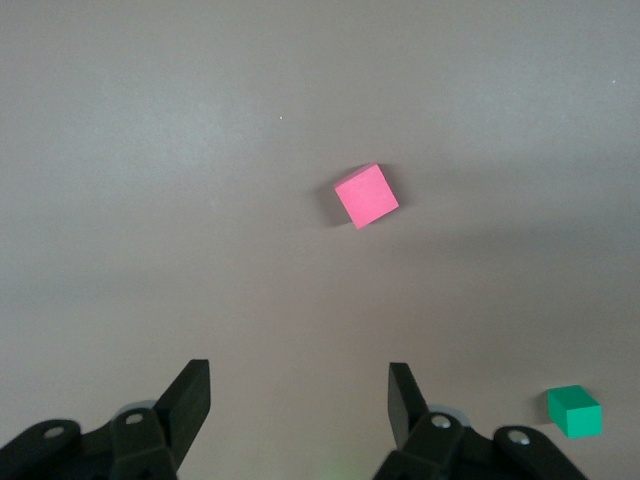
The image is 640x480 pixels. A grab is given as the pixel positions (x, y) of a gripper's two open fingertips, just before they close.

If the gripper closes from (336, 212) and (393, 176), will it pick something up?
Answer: Yes

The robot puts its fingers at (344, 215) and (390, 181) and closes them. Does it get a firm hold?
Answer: Yes

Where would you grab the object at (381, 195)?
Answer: [[337, 210], [391, 178]]

